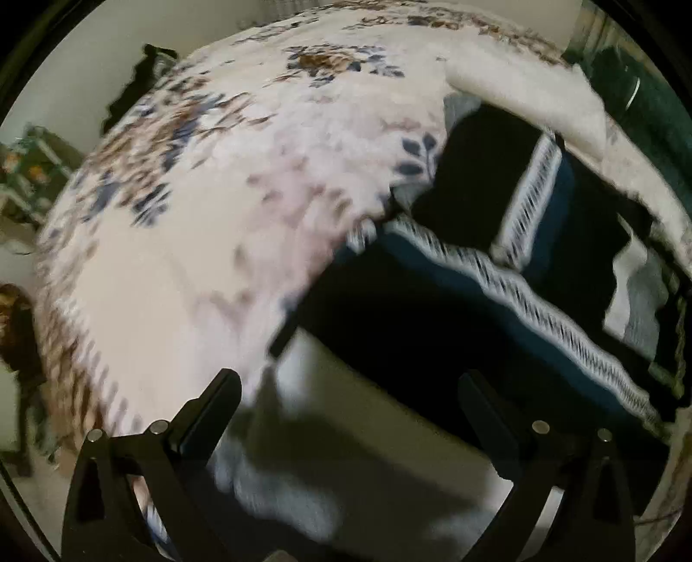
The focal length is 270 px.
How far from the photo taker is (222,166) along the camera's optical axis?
22.3 centimetres

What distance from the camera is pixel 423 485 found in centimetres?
11.3

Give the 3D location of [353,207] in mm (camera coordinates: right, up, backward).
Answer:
(7, 61, -193)

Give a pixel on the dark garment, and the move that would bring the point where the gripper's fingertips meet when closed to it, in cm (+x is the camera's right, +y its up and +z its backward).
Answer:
(411,319), offset (3.8, 1.8, -1.6)

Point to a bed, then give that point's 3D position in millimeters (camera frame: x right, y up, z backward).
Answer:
(225,242), at (-90, 36, -188)

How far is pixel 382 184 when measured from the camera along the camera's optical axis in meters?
0.200

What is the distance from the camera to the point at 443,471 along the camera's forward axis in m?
0.115

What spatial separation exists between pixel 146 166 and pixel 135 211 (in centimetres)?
8.4

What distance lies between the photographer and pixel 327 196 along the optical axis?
0.199 m

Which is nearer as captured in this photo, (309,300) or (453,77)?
(309,300)

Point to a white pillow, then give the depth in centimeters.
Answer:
[531, 95], 22.9 centimeters

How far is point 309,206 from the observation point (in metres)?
0.197

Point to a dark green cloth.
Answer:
[640,86]

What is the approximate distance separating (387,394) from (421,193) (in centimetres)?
13.7

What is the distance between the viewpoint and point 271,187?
0.676 ft

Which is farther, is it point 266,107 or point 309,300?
point 266,107

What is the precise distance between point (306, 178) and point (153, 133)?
30.6 centimetres

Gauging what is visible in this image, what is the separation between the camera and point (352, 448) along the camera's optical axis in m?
0.126

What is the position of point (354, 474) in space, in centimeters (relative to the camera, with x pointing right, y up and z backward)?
(0.6, -9.9, -12.0)

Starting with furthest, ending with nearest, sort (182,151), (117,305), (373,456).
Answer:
(182,151), (117,305), (373,456)

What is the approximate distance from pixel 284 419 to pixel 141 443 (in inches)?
3.54
